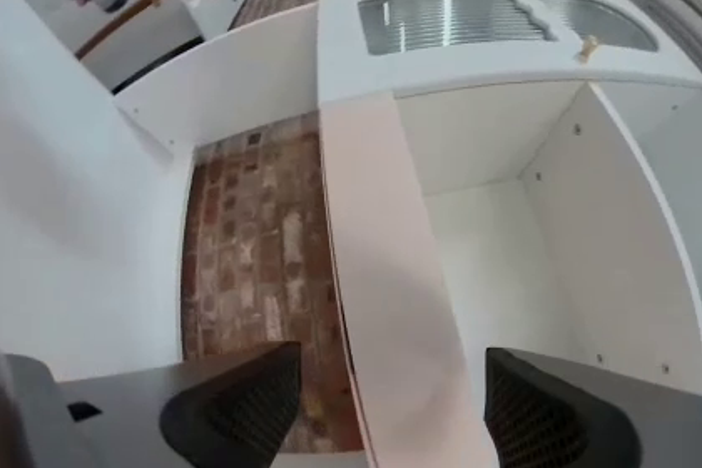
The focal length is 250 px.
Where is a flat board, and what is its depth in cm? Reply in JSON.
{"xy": [393, 306], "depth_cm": 16.0}
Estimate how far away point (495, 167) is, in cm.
41.0
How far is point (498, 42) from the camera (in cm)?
24.0
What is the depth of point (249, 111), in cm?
51.4
